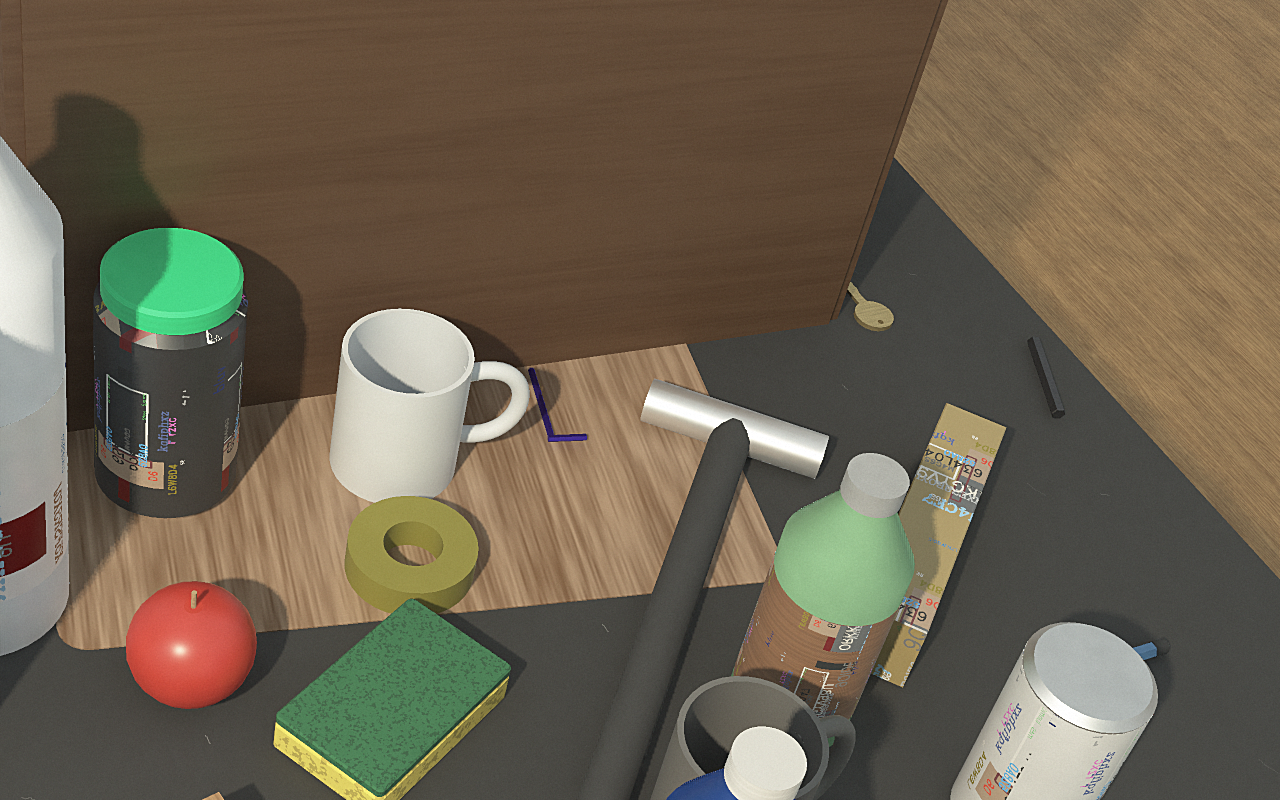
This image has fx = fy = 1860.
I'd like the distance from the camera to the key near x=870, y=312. 1.242 m.
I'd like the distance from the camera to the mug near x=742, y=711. 0.871 m.
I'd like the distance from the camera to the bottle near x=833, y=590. 0.883 m.
